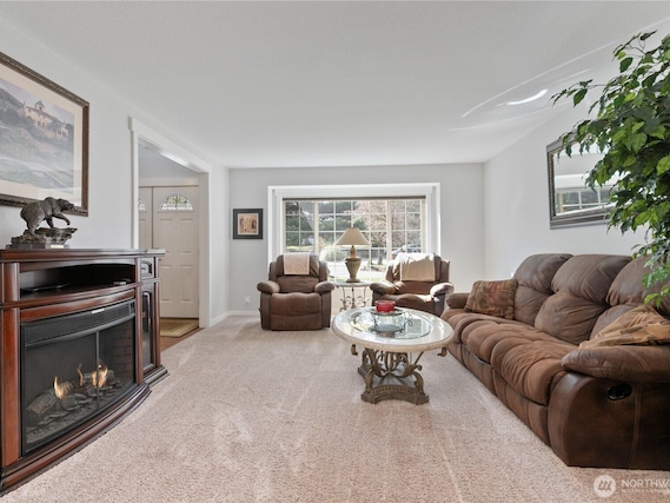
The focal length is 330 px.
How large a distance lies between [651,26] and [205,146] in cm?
410

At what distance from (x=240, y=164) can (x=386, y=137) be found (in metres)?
2.38

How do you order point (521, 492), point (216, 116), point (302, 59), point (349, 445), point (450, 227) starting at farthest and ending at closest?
1. point (450, 227)
2. point (216, 116)
3. point (302, 59)
4. point (349, 445)
5. point (521, 492)

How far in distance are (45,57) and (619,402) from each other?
3814 mm

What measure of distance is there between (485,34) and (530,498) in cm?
243

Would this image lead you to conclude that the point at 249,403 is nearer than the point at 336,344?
Yes

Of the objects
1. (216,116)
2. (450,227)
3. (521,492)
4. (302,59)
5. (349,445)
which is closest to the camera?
(521,492)

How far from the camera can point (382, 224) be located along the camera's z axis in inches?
219

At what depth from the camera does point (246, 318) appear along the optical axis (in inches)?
201

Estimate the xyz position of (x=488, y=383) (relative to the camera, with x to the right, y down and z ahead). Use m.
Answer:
(1.11, 0.96, 2.46)

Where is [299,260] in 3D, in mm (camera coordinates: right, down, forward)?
(-523, 137, 4849)

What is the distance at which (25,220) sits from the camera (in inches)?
71.3

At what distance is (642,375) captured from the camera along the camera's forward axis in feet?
5.11

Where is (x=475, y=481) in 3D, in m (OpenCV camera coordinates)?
(0.64, 1.06, 1.56)

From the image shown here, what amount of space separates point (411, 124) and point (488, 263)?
2680 mm

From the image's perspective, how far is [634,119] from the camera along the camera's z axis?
1.18 meters

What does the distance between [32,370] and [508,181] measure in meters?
4.91

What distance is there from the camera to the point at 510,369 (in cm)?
207

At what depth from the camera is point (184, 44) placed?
2.06 metres

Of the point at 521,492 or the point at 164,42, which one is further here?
the point at 164,42

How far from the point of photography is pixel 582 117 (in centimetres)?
293

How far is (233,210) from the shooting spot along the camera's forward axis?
538cm

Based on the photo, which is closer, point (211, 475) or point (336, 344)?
point (211, 475)
